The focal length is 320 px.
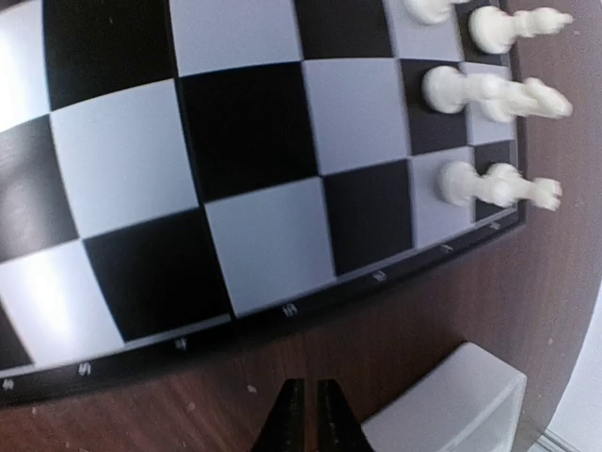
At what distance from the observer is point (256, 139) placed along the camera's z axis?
7.5 centimetres

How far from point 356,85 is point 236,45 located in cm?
3.4

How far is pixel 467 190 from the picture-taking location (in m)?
0.10

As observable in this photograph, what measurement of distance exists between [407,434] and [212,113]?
15.5cm

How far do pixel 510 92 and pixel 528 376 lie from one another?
0.28m

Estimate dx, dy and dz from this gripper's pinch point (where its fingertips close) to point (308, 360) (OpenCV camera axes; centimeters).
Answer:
(0.0, -0.1, 2.6)

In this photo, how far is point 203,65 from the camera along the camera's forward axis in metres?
0.07

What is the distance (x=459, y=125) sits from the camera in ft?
0.33

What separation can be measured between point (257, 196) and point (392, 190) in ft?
0.14

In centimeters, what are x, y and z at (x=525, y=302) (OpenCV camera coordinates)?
(15.6, 5.6, 18.5)

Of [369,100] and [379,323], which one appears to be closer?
[369,100]

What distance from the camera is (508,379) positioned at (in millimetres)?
125

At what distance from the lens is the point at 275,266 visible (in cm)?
8.5

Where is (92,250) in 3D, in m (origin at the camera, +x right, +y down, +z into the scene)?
(-0.051, 0.007, 0.065)

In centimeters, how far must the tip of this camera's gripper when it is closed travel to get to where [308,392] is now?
3.5

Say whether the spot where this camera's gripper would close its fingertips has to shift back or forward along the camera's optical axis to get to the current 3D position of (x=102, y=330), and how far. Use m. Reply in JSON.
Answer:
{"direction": "back", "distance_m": 0.023}

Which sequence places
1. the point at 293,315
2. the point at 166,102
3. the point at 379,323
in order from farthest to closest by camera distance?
the point at 379,323 > the point at 293,315 > the point at 166,102

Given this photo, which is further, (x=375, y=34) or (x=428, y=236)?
(x=428, y=236)

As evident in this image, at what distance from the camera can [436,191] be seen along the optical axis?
0.10 metres

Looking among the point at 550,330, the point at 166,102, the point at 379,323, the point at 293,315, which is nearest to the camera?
the point at 166,102

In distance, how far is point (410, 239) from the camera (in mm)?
103

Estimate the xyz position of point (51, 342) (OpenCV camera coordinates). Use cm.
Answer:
(-7.0, 3.2, 6.4)

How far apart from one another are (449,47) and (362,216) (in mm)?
67

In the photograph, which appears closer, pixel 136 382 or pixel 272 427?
pixel 272 427

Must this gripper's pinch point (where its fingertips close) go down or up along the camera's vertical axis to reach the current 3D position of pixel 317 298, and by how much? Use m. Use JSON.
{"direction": "up", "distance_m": 0.032}

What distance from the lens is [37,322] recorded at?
6.1 centimetres

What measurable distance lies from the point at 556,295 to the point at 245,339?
0.881 feet
